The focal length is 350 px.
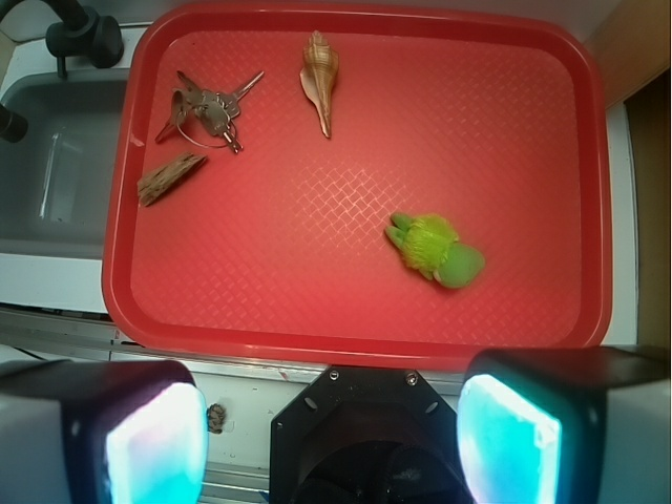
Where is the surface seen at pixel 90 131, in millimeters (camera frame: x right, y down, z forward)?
(-247, -136, 358)

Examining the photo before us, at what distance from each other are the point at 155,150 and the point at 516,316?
1.188ft

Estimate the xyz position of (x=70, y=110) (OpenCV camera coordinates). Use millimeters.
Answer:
(-275, -162, 361)

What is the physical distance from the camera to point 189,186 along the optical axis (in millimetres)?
314

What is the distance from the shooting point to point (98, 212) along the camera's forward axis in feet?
1.149

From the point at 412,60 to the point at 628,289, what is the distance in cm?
30.1

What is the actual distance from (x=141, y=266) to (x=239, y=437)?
181mm

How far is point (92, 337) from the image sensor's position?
336 mm

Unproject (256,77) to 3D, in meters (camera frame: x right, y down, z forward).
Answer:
(-0.059, -0.169, 0.319)

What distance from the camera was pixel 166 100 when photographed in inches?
12.79

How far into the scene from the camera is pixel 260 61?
32.4 cm

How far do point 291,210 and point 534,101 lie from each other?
253 millimetres

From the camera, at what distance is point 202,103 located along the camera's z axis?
31.4 cm

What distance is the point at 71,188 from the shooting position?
35.3 cm

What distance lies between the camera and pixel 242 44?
326 mm

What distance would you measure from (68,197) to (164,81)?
0.160m

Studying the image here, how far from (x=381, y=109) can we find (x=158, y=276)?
253mm

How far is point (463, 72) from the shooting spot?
31.6cm
